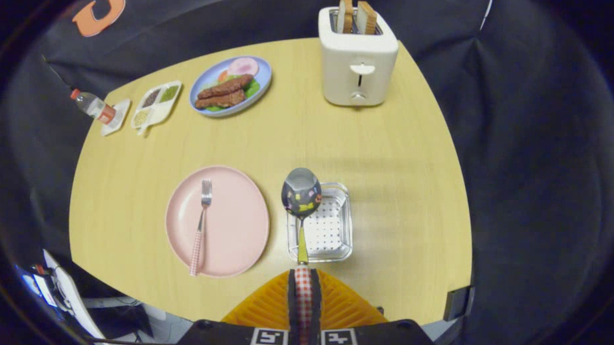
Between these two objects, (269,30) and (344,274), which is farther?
(269,30)

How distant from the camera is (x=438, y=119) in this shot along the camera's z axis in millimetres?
383

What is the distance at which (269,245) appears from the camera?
0.321 metres

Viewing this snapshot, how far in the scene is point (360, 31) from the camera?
0.960ft

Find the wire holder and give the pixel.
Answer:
(320, 223)

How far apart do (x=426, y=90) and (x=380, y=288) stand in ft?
1.579

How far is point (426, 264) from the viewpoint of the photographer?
0.934ft

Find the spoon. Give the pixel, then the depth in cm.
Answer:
[301,195], 17.8 cm

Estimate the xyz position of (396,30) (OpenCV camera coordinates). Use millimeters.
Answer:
(319, -596, 552)

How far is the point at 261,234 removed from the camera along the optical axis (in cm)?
31.7

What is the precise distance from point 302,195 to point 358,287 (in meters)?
0.229

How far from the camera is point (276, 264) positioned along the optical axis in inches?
12.20

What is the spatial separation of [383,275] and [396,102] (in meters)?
0.381

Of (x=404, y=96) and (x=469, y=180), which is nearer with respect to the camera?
(x=404, y=96)

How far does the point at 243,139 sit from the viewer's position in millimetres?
394

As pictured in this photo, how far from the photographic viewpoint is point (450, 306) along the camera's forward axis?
0.224m

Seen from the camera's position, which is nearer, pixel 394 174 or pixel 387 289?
pixel 387 289

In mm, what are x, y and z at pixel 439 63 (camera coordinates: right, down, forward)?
(542, -525, 645)

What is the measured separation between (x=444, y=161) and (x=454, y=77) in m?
0.658

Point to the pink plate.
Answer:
(217,221)
